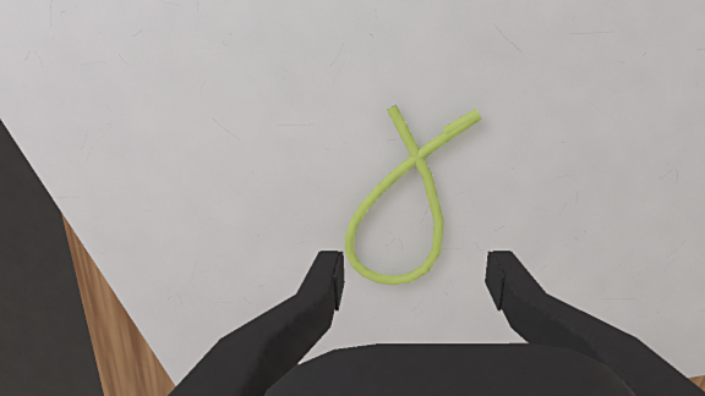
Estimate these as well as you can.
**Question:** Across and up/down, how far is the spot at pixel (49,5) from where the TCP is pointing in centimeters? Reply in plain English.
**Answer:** The move is 19.7cm to the left and 10.4cm up.

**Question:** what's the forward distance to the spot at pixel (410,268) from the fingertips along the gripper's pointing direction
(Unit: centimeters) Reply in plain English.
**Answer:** 10.1cm along the approach axis.

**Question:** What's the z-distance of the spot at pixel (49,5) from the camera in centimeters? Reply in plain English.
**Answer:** About 21.0cm from the camera.

